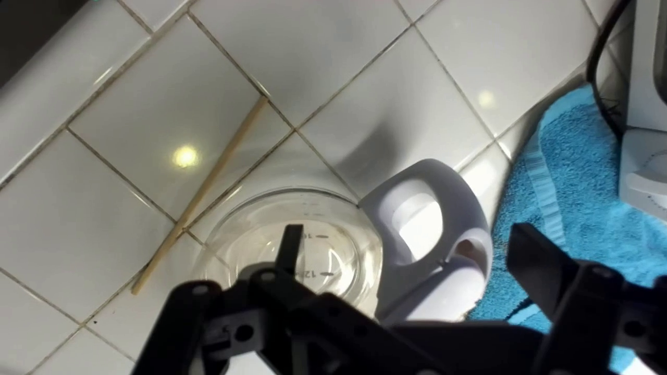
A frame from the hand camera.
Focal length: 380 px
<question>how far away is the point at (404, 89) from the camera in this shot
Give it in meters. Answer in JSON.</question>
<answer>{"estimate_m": 0.282}</answer>
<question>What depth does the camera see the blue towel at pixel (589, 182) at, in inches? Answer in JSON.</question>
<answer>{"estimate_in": 12.5}</answer>
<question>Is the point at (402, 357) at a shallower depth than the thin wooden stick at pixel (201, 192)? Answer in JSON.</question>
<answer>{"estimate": true}</answer>
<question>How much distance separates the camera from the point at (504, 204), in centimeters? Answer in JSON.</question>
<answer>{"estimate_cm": 31.8}</answer>
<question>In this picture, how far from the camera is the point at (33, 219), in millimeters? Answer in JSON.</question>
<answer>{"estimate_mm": 269}</answer>
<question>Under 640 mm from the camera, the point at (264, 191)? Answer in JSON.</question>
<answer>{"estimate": true}</answer>
